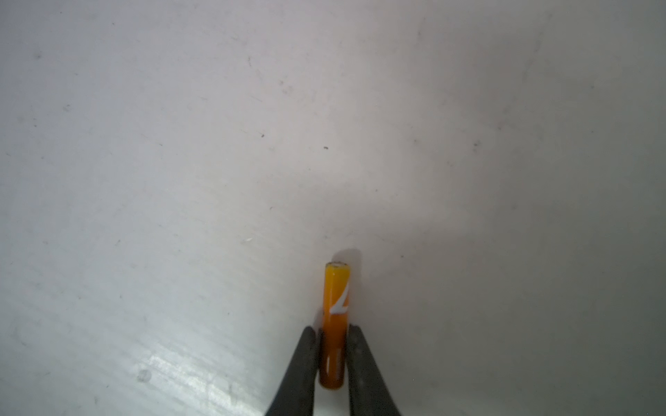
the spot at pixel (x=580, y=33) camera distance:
112 millimeters
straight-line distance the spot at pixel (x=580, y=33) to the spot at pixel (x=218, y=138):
177 millimeters
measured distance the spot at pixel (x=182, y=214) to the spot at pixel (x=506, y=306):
143 millimeters
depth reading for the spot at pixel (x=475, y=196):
104 millimeters
